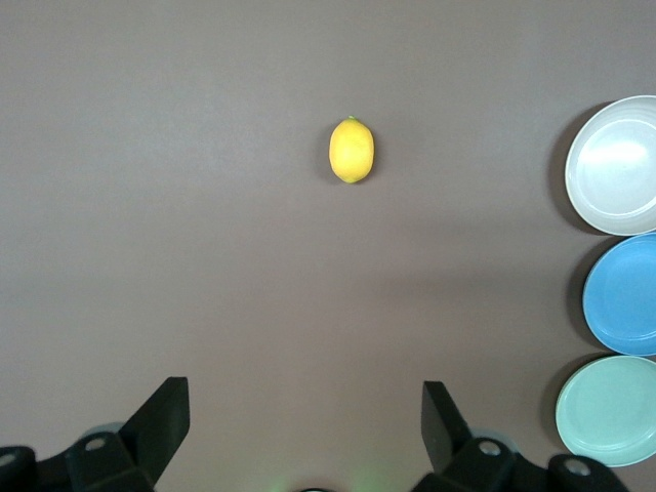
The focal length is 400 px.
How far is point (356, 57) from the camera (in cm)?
57.0
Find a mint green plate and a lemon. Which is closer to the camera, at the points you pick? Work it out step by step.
Mint green plate: at (607, 402), depth ≈ 64.4 cm
Lemon: at (352, 138), depth ≈ 53.8 cm
Comparison: 53.8 < 64.4
Closer: lemon
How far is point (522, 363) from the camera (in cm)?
64.7
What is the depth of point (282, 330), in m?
0.644
